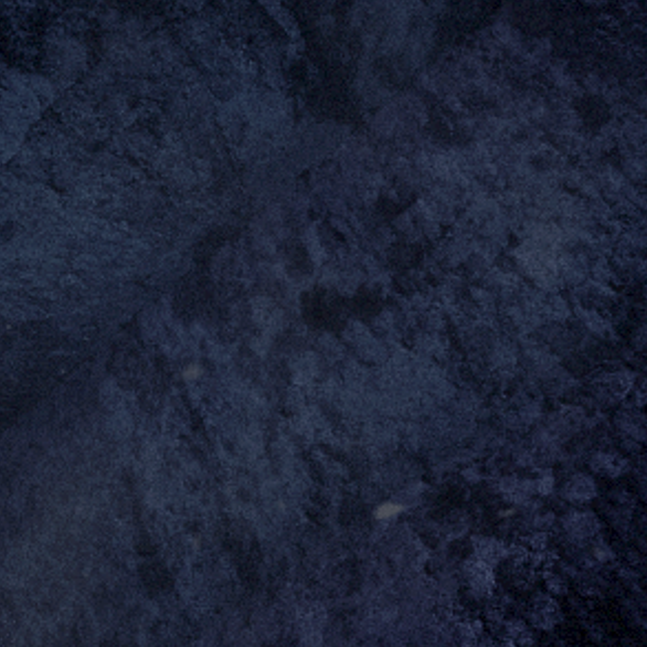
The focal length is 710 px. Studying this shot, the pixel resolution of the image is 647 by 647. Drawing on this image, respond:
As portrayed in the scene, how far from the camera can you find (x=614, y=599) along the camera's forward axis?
2060 mm

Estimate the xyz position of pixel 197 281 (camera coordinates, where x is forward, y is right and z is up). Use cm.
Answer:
(430, -73, 20)

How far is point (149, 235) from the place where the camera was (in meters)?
4.01

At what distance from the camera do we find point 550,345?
3.29 metres

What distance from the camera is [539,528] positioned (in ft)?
8.26

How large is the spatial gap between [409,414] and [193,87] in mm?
1821

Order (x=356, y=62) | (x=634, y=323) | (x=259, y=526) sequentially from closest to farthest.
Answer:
(x=634, y=323)
(x=259, y=526)
(x=356, y=62)

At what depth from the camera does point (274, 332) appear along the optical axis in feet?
12.9

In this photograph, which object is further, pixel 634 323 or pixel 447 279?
pixel 447 279

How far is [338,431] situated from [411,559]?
0.88 metres

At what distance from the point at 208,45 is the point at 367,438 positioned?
75.4 inches

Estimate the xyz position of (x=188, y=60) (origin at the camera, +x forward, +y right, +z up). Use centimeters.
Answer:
(350, -59, 112)

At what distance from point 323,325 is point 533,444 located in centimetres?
135

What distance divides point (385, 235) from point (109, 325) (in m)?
1.70

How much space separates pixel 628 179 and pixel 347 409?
1716 mm

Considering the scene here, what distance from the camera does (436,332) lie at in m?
3.55

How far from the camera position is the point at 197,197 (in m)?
4.02

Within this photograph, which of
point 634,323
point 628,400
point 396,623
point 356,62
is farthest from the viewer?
point 356,62

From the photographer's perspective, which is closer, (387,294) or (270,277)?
(387,294)

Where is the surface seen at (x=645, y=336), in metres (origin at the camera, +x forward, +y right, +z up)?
(3.08, 1.41, -0.08)

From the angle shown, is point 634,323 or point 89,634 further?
point 89,634

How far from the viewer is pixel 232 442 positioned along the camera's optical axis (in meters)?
3.73

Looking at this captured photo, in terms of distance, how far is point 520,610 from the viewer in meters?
2.26
